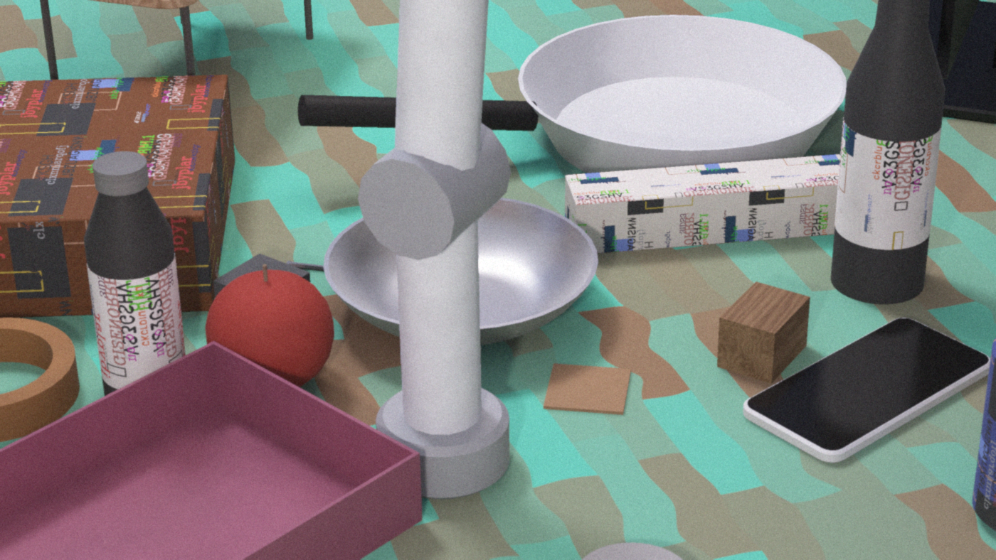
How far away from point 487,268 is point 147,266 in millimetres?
262

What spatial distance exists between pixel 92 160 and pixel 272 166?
17.6 cm

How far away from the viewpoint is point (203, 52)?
1.636m

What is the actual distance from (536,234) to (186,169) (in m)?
0.232

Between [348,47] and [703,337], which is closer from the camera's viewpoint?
[703,337]

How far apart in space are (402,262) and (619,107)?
1.675 ft

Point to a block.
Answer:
(763, 332)

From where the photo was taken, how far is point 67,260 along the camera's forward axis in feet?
4.120

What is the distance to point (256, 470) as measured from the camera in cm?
112.3

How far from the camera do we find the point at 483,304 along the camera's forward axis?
50.19 inches

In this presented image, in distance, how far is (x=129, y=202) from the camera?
1123mm

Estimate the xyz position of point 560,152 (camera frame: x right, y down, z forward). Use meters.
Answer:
(0.046, -0.093, 1.458)

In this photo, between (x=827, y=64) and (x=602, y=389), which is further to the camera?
(x=827, y=64)

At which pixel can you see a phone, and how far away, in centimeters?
(866, 389), 117.6 centimeters

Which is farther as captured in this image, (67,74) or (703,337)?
(67,74)

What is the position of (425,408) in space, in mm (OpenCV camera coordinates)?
(-40, 70, 1088)

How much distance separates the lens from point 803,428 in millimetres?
1142

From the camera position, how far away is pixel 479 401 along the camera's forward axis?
1104 mm

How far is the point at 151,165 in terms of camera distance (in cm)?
130.5
